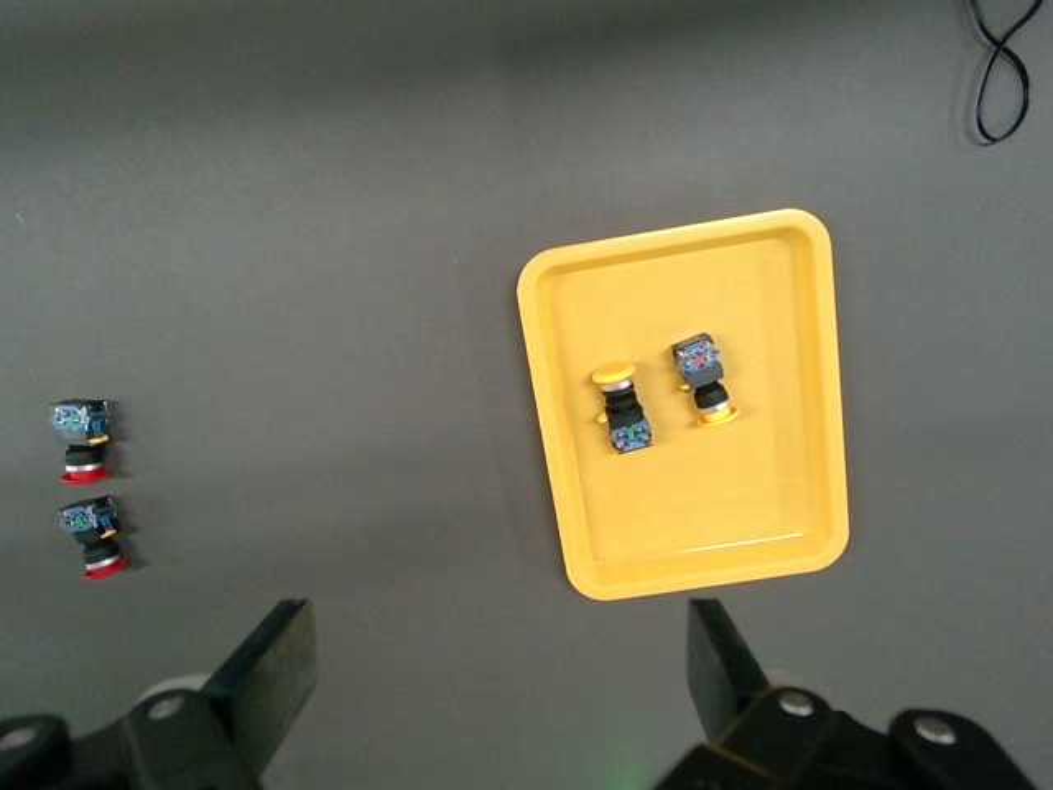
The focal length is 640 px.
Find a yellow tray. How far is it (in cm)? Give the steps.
Position in the image: (741, 501)
Edges: (667, 231), (725, 581)
Apparent size = √((725 − 667)² + (581 − 231)²) = 355 px
Actual size ≈ 33.1 cm
Distance from the camera = focal length × actual size ÷ apparent size = 640 × 33.1 ÷ 355 = 59.7 cm
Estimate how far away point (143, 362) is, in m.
0.61
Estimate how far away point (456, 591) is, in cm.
64.7
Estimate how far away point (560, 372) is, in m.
0.58
